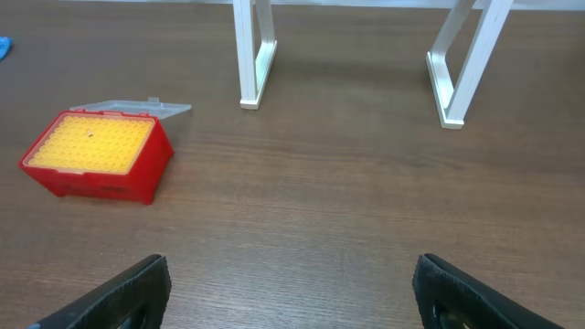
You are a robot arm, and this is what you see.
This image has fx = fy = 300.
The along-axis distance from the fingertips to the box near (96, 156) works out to 0.20m.
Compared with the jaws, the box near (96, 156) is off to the left.
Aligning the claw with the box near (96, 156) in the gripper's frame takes 0.21m to the left and 0.07m down.
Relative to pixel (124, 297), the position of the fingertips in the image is higher.
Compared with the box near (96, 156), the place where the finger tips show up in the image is lower.
